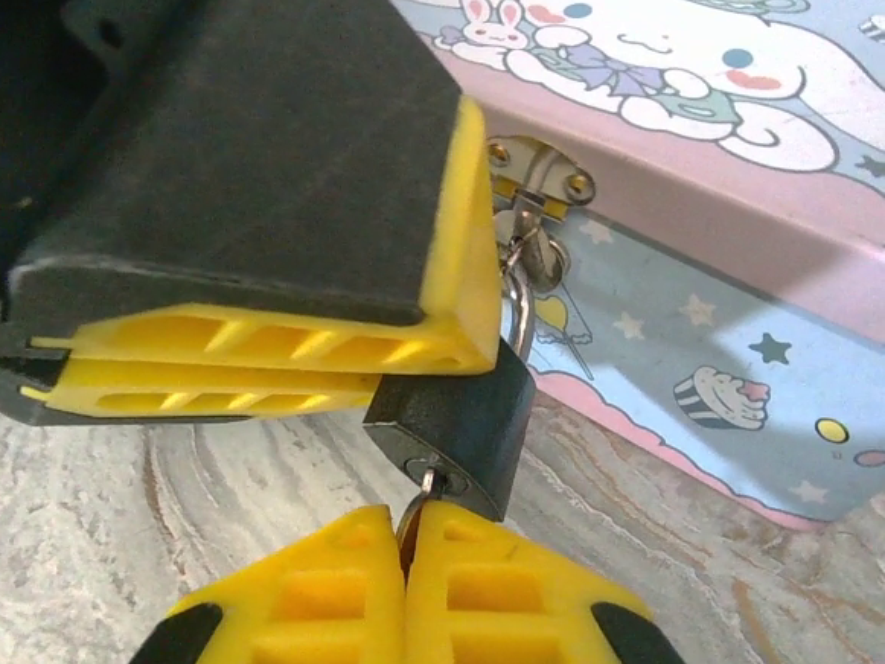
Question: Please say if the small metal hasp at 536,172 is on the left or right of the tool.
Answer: right

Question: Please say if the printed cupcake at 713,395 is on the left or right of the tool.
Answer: right

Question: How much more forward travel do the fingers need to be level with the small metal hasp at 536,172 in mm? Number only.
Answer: 41

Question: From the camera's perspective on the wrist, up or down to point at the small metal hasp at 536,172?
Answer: up

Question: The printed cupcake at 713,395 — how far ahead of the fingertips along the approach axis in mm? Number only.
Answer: 31

